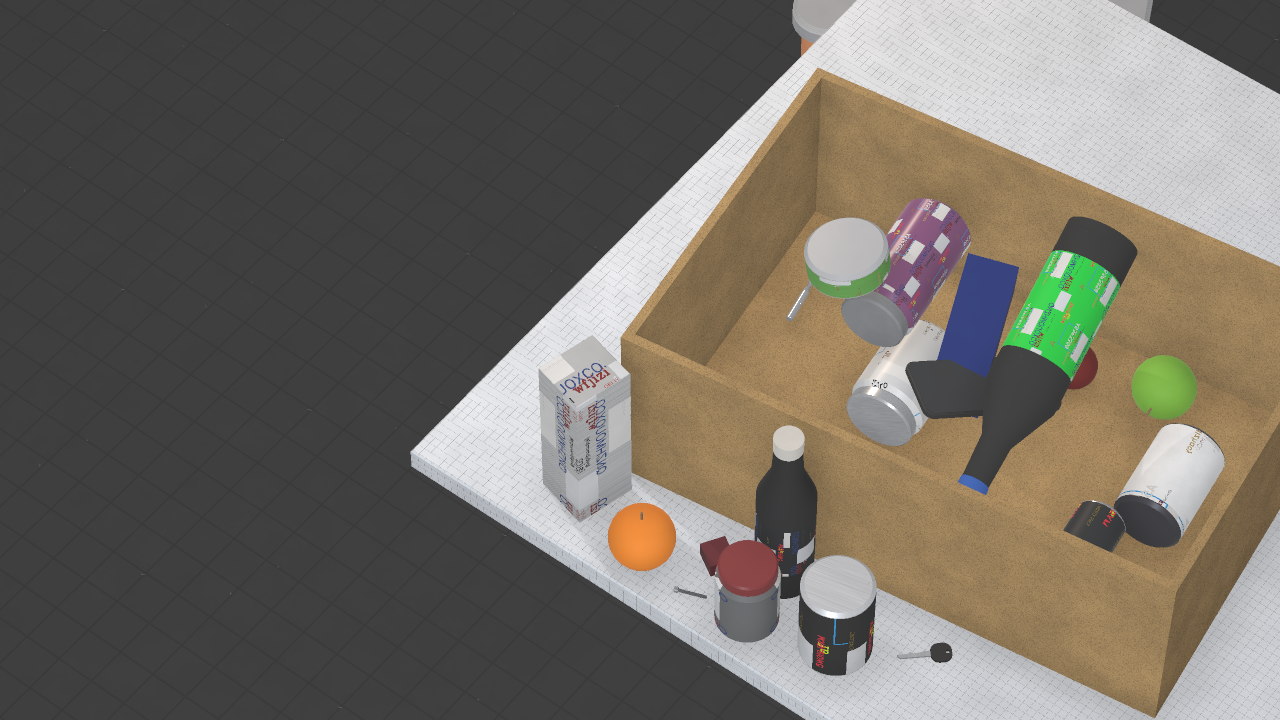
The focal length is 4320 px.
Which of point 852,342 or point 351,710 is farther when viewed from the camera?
point 351,710

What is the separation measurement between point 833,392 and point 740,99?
1.522m

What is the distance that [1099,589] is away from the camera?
13.435 ft

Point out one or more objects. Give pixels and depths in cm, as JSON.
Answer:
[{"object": "jar", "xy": [891, 390], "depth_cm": 434.9}, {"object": "box", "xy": [585, 428], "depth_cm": 423.1}]

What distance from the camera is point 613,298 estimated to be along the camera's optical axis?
452.1 cm

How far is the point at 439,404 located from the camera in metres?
5.604

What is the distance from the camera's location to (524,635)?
538.8 cm

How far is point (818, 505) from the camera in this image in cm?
424.7

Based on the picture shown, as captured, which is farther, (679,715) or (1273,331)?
(679,715)

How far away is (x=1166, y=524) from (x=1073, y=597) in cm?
19.5

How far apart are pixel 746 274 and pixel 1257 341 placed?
52.8cm

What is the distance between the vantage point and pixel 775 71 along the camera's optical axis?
594.2 cm

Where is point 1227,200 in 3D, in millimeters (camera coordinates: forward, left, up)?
(4596, -625, 170)

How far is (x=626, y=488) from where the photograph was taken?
4.365 meters

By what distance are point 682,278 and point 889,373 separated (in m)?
0.243

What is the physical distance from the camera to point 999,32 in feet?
15.552

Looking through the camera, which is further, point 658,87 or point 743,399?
point 658,87

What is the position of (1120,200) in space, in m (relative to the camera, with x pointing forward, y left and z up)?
(4.314, -0.480, 0.159)
